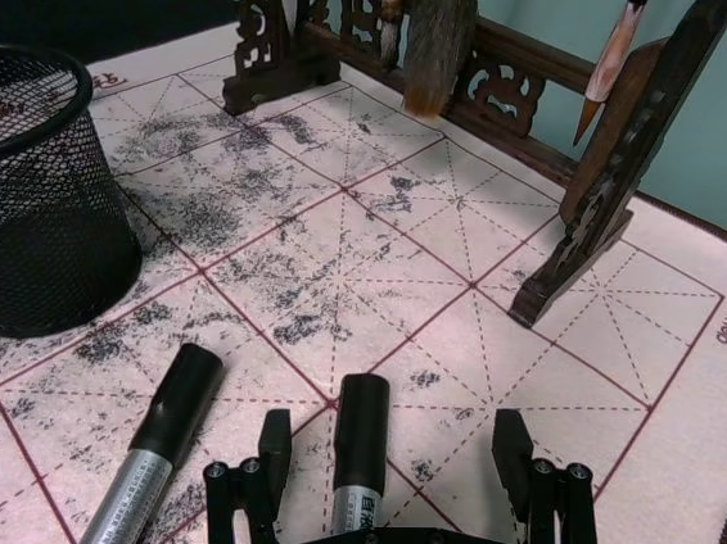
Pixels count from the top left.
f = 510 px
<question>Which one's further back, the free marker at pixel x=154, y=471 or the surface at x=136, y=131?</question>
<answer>the surface at x=136, y=131</answer>
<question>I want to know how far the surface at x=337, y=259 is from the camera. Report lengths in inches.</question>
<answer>10.7 in</answer>
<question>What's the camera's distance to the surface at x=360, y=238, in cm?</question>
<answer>28.4 cm</answer>
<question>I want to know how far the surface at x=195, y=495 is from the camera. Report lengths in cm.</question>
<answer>18.7 cm</answer>
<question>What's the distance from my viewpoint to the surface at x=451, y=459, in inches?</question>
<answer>7.9 in</answer>
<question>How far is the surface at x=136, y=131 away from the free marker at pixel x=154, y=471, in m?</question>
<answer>0.247 m</answer>
